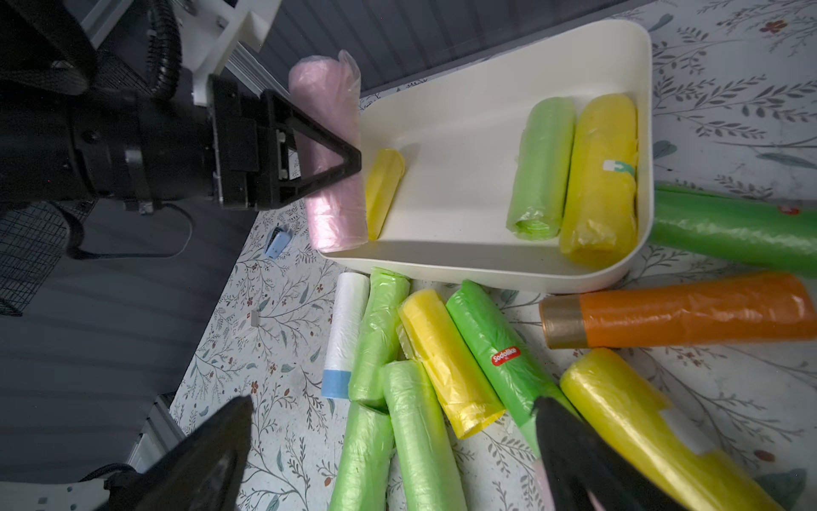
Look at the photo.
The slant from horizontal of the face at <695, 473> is 6°.
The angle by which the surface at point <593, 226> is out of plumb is 82°.
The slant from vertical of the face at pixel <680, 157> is 90°.
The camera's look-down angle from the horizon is 51°.
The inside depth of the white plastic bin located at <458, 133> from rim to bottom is 3.0 in.
